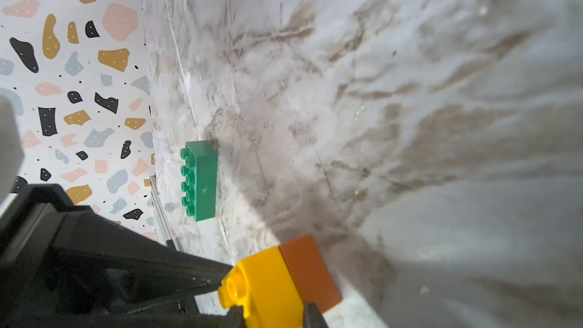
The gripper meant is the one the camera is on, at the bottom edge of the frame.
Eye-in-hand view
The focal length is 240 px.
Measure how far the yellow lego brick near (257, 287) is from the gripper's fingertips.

The gap is 13 mm.

